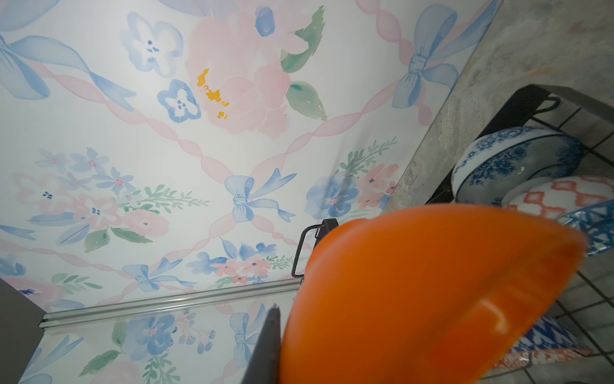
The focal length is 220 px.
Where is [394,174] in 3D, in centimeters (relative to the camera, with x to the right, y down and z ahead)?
(20.7, -4.0, 55.5)

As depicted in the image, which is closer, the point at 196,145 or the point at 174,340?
the point at 196,145

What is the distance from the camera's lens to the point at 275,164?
45.8cm

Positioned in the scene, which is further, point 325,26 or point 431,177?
point 431,177

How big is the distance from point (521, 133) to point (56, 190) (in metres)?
0.695

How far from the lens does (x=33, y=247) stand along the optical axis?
447mm

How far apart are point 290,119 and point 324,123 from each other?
0.067 metres

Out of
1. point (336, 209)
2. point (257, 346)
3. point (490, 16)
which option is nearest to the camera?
point (257, 346)

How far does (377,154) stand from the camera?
50.2cm

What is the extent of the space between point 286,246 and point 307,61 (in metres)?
0.472

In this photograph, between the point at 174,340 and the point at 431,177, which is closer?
the point at 431,177

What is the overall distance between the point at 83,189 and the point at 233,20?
1.308 ft

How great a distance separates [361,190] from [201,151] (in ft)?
1.229

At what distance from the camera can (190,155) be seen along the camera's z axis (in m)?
0.400

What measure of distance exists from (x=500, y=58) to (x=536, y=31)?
4.0 cm

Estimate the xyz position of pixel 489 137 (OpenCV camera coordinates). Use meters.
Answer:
(0.202, -0.057, 0.266)

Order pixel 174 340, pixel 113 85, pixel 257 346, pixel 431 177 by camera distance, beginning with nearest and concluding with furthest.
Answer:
pixel 257 346
pixel 113 85
pixel 431 177
pixel 174 340

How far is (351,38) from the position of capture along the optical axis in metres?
0.338

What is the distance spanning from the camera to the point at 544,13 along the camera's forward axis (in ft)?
0.980

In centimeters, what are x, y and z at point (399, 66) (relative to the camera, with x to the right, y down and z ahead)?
(15.1, -19.3, 38.3)

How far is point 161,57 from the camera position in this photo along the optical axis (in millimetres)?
293

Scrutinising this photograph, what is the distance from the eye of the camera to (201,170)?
427mm

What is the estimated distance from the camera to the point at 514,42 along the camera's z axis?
0.327 metres
